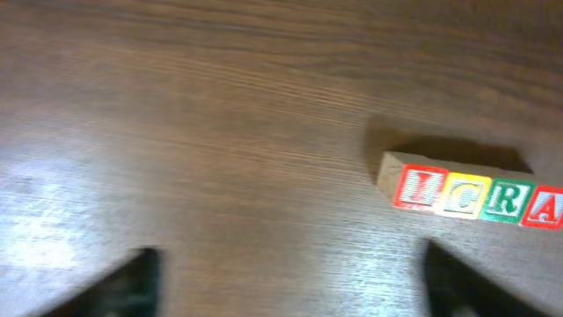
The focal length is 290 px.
end effector advance needed to reach the green cube (inches)	3.4
left or right from the fingertips to the green cube	right
